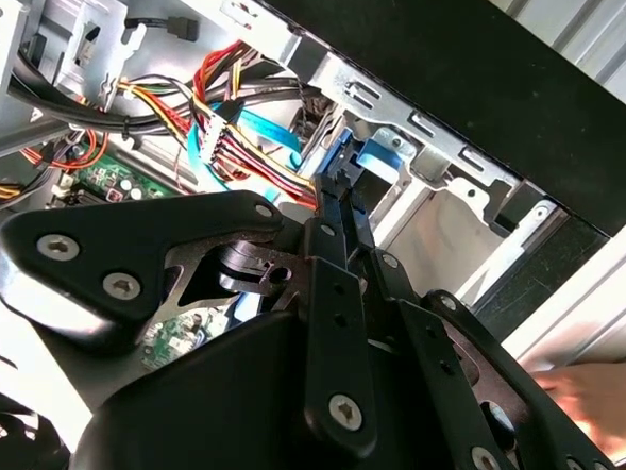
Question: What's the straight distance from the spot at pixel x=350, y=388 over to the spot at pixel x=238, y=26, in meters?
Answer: Approx. 0.12 meters

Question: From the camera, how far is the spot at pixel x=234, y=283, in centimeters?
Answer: Approx. 11 centimeters

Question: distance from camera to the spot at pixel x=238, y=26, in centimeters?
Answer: Approx. 13 centimeters

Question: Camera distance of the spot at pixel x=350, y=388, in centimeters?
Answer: Approx. 7 centimeters

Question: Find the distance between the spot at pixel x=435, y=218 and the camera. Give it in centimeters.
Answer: Approx. 28 centimeters

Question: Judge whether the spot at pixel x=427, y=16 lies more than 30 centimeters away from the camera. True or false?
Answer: False

